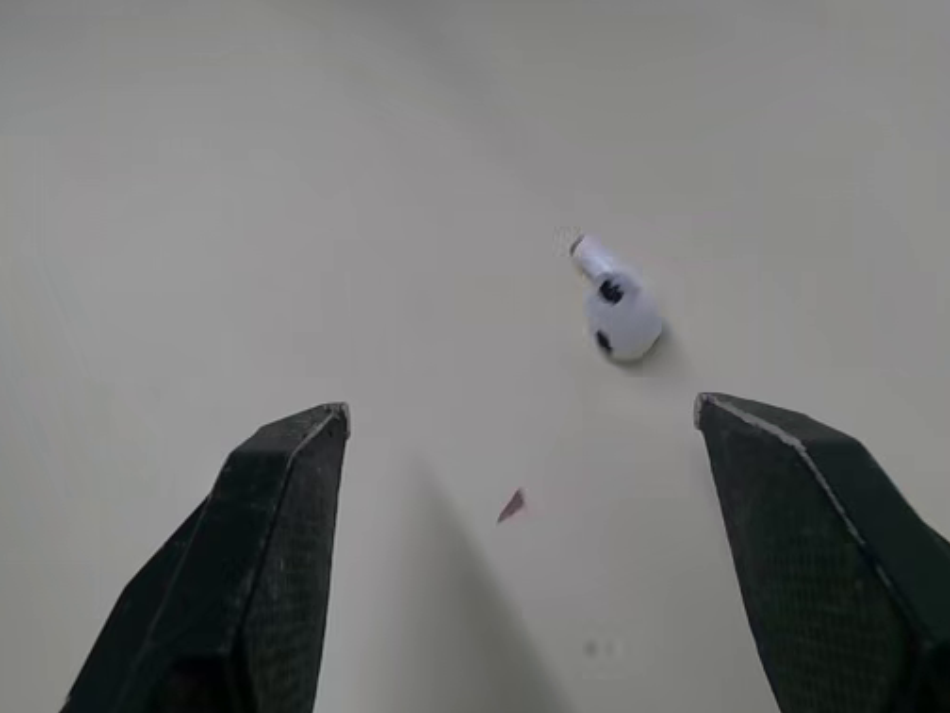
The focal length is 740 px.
<question>What does the small white plastic earbud near (622,314) measure across? Measure in cm. Leave out the unit.</question>
<answer>1.4</answer>
<question>What's the distance from my viewpoint to the small white plastic earbud near (622,314)? Measure in cm. Leave out the unit.</question>
<answer>14.8</answer>
